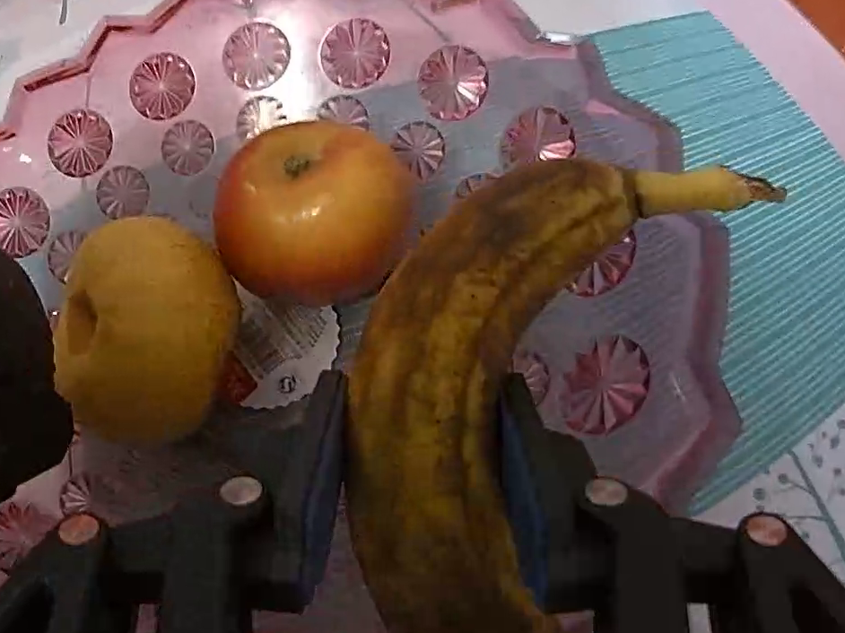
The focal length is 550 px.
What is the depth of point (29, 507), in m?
0.126
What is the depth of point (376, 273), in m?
0.169
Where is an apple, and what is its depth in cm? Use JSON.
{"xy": [310, 211], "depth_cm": 15.5}
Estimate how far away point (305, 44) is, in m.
0.213
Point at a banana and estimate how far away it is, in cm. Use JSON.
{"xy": [465, 390], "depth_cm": 10.4}
